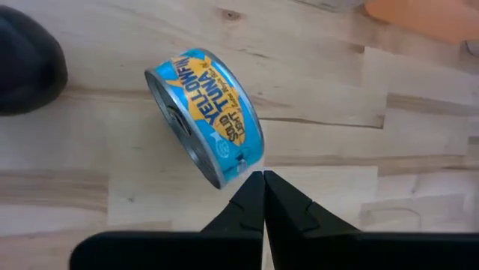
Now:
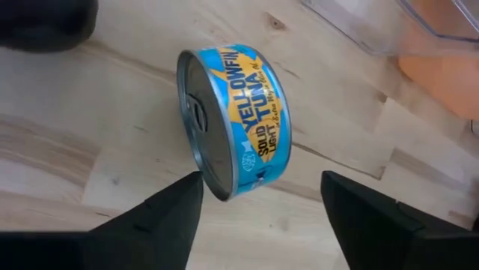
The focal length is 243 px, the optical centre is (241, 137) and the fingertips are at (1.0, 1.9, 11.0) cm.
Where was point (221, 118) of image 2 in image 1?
[186, 120]
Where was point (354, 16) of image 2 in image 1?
out of view
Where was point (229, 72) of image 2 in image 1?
[182, 78]
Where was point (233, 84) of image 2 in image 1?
[188, 87]
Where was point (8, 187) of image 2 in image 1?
[44, 228]
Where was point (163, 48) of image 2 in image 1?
[133, 72]
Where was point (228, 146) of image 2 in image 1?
[200, 141]
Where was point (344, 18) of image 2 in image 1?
out of view
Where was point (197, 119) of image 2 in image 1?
[181, 125]
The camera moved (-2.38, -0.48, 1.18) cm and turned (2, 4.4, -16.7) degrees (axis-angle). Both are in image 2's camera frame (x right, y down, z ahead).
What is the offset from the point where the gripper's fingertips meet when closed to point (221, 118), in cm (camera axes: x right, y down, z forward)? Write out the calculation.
Same point in image 1: (186, 120)
Lens distortion: small
With the camera's turn undone = (186, 120) rotated by (-2, -4.4, 16.7) degrees = (173, 110)
Disparity in x = 173 - 221 = -48 px
Pixels from centre = 173 - 241 = -68 px
Depth = (focal length · move right - pixels from centre · move ahead) / disparity = (243 · (-2.38) - (-68) · 1.18) / (-48) = (-578.34 - (-80.24)) / (-48) = -498.1 / (-48) = 10.4 cm
Right of the camera = (x - centre x) · depth / focal length = (221 - 241) · 10.4 / 243 = -0.9 cm
Down from the camera = (y - centre y) · depth / focal length = (118 - 137) · 10.4 / 243 = -0.8 cm
Offset = (right, down, depth) - fingertips = (-0.9, -0.8, 10.4) - (1.0, 1.9, 11.0) = (-1.9, -2.7, -0.6) cm
Between the fingers? no
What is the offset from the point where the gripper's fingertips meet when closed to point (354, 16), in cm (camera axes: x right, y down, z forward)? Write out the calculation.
Same point in image 1: out of view, so can't triangulate
Depth ≈ 22.2 cm
Right of the camera ≈ 10.4 cm
Down from the camera ≈ -11.2 cm
Offset = (right, down, depth) - fingertips = (10.4, -11.2, 22.2) - (1.0, 1.9, 11.0) = (9.4, -13.1, 11.2) cm
Between the fingers? no
